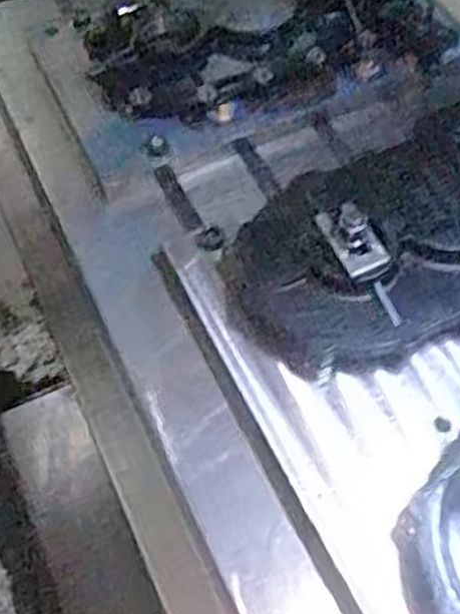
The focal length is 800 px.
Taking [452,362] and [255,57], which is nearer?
[452,362]

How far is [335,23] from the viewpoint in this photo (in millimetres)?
921

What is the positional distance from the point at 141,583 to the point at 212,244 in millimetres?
464

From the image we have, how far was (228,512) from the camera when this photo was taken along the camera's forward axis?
700mm

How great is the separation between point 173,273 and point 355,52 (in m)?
0.352

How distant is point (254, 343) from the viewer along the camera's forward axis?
2.464ft

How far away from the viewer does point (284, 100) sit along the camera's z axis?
35.75 inches

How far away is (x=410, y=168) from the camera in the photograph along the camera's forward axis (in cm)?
75.0

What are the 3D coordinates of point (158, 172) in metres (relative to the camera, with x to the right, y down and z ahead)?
(-0.079, -0.149, 0.879)

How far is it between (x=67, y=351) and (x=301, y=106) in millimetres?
656

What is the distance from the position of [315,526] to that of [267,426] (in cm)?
9.3

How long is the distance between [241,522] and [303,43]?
21.31 inches

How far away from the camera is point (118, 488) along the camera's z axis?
1.105 meters

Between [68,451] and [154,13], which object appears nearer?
[154,13]

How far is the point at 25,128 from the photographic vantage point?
923 millimetres

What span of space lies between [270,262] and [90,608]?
513 millimetres

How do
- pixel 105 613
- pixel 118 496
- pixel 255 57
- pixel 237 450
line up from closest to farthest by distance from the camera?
pixel 237 450
pixel 255 57
pixel 105 613
pixel 118 496

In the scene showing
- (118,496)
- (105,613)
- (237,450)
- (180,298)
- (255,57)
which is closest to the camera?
(237,450)

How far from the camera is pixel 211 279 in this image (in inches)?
31.02

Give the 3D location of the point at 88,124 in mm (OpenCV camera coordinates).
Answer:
(-164, -212, 915)

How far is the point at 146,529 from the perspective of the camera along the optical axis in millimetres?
1060

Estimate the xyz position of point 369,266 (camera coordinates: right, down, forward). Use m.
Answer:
(0.123, -0.036, 0.698)

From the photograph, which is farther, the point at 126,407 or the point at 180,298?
the point at 126,407
